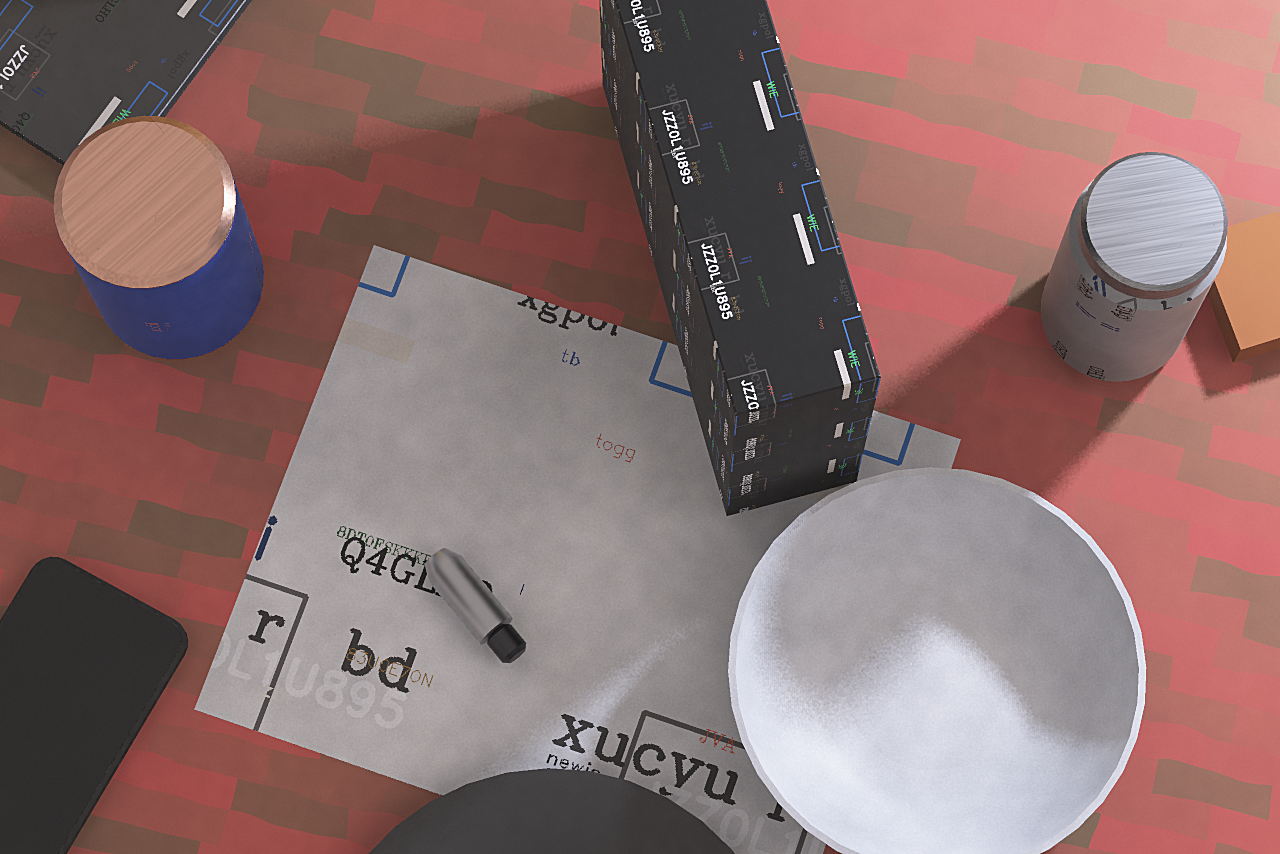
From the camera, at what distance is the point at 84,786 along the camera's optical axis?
1.397 m

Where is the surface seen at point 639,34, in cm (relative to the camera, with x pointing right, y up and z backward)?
(0.0, 15.4, -131.9)

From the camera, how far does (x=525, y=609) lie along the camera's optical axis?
1.424 m

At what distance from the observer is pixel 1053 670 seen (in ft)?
4.620

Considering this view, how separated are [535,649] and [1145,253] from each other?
1.008ft

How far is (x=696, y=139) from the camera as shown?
1307mm

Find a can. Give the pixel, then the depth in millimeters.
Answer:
(160, 236), 1354 millimeters

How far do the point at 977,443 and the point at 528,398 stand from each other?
19.4 centimetres

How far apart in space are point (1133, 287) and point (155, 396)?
0.425 m

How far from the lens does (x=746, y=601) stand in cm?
138.1

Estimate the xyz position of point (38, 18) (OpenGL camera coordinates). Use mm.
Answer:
(-267, 181, -1486)

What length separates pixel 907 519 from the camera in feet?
4.633

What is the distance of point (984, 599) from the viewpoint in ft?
4.659

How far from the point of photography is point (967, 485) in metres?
1.398

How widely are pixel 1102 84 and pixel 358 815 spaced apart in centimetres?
45.8

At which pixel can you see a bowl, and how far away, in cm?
(937, 668), 141.3 cm
